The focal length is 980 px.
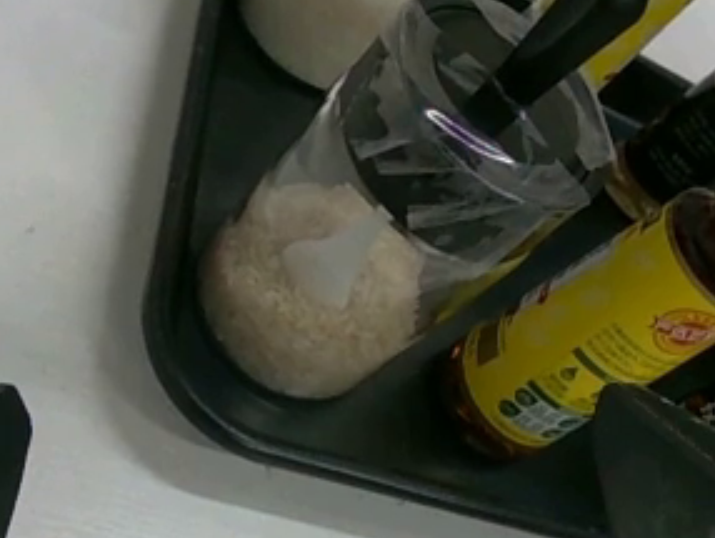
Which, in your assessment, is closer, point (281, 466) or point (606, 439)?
point (606, 439)

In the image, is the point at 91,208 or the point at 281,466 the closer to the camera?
the point at 281,466

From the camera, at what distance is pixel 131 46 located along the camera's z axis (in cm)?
32.1

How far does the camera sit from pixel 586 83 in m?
0.244

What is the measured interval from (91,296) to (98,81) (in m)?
0.077

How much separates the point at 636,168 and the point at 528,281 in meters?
0.085

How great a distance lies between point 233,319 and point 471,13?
10.3cm

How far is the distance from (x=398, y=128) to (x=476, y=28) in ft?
0.120

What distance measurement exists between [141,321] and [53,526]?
0.209 feet

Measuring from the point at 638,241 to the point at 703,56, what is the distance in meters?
0.324

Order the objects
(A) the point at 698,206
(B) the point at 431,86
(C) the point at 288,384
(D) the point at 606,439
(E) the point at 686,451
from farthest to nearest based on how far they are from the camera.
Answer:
(C) the point at 288,384 > (A) the point at 698,206 > (B) the point at 431,86 > (D) the point at 606,439 > (E) the point at 686,451

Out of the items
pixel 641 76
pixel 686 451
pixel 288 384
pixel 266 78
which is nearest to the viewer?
pixel 686 451

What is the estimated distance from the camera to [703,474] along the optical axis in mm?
105

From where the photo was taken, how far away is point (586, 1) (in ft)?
0.648

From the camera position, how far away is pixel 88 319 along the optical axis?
264 mm

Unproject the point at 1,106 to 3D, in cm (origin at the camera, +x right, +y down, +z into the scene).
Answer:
(-10.4, -4.7, 28.3)

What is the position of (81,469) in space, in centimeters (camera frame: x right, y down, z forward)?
(-7.0, 5.0, 24.2)

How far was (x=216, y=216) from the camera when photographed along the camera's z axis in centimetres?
30.4

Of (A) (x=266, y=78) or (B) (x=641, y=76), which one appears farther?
(B) (x=641, y=76)

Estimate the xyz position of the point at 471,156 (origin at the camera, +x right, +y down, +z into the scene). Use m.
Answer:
(0.024, -0.024, 0.207)

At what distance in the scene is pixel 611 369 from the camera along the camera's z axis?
10.56 inches

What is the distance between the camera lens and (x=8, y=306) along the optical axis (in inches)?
9.97

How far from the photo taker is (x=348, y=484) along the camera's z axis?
10.36 inches
